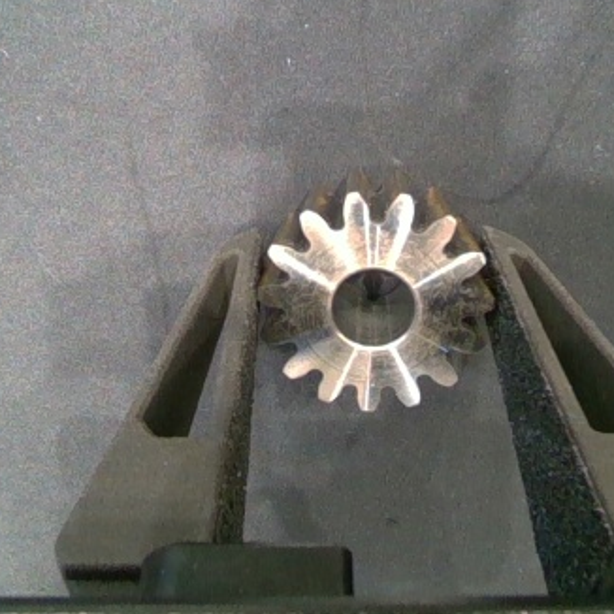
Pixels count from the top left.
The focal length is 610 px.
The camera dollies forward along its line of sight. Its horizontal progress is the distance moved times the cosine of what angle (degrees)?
Approximately 67°
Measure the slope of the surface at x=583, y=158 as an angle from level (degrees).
Approximately 0°
